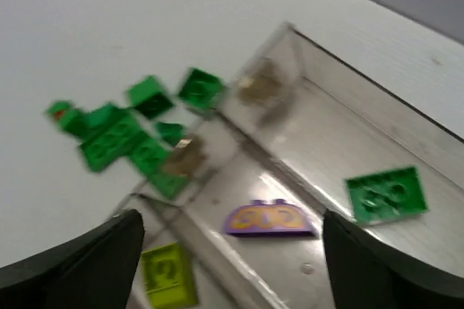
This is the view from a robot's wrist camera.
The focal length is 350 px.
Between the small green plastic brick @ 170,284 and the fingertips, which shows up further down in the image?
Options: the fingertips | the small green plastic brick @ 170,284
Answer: the small green plastic brick @ 170,284
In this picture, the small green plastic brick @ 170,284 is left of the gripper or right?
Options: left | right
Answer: left
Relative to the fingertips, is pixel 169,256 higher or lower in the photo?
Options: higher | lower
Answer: lower
